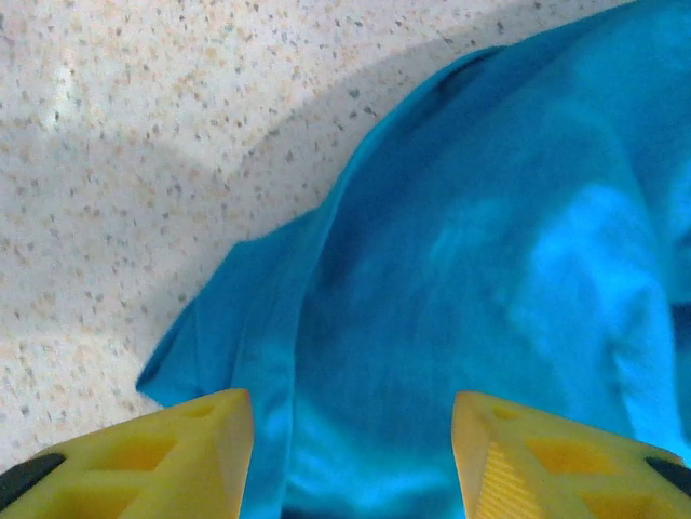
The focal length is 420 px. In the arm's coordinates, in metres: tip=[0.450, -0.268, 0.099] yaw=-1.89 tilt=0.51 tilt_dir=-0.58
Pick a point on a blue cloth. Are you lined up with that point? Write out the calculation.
Blue cloth: pixel (475, 271)
Where the gripper would land: (335, 374)
Gap right in the picture ≈ 0.041 m
Gap up in the picture ≈ 0.032 m
Picture right, in the arm's axes = (cos(yaw), sin(yaw)) = (cos(-1.89), sin(-1.89)) = (-0.314, -0.949)
Picture up, in the arm's axes = (-sin(yaw), cos(yaw)) = (0.949, -0.314)
Move = gap right × picture right + gap up × picture up = 0.041 × (-0.314, -0.949) + 0.032 × (0.949, -0.314) = (0.017, -0.049) m
Target = tip + move = (0.450, -0.268) + (0.017, -0.049) = (0.467, -0.317) m
Distance to move = √(0.017² + (-0.049)²) = 0.052 m
Lined up (within 0.02 m)? 0.052 ≥ 0.02, so no
